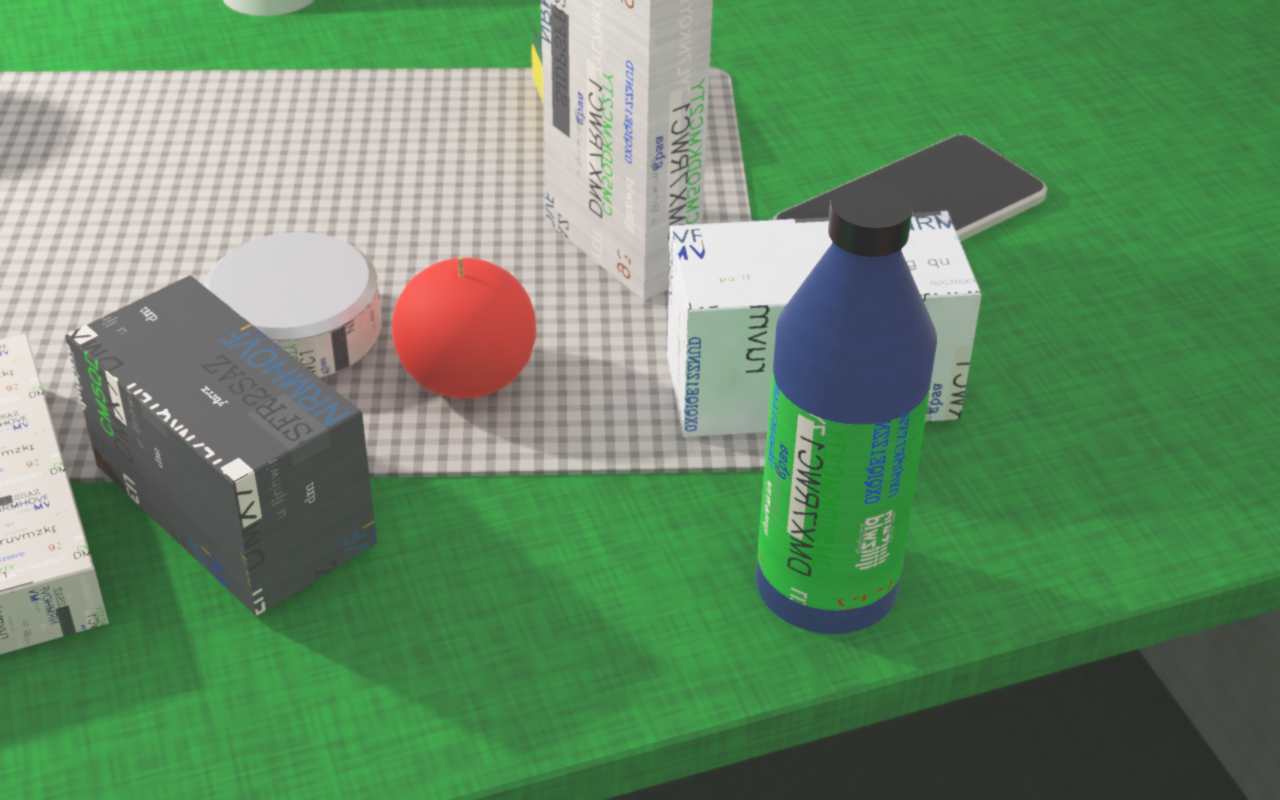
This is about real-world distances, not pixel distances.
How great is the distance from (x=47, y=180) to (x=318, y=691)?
16.15 inches

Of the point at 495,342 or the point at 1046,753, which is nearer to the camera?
the point at 495,342

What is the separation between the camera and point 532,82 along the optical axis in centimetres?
110.4

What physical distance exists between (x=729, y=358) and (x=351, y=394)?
0.187 metres

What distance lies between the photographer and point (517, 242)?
98.2cm

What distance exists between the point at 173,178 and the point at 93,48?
163mm

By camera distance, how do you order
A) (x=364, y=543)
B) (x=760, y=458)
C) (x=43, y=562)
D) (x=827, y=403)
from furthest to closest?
(x=760, y=458) → (x=364, y=543) → (x=43, y=562) → (x=827, y=403)

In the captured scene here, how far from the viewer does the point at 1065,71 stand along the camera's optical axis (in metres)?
1.128

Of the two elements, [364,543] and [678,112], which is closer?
[364,543]

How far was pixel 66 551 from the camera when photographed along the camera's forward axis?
2.485 ft

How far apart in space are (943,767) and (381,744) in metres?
0.850

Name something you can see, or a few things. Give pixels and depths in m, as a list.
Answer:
- bottle (846, 421): 0.700 m

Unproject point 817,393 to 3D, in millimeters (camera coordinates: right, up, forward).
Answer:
(67, 2, 697)

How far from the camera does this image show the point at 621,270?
95.0 cm

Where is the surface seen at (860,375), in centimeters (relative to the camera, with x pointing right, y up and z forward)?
(8.2, 0.9, 68.7)

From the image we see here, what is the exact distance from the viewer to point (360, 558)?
0.808m

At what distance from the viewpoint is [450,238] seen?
0.984m

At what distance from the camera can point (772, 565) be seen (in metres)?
0.772
